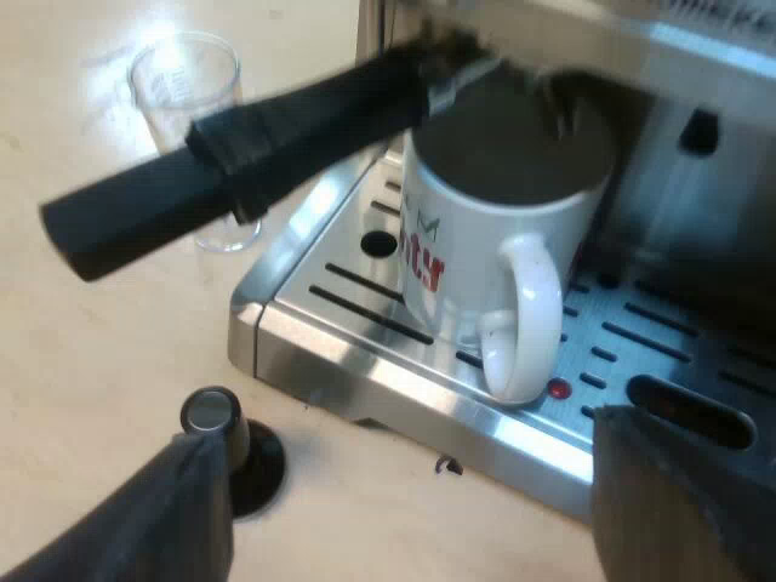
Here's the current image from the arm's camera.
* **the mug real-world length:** 11.2 centimetres
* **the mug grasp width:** 7.4 centimetres
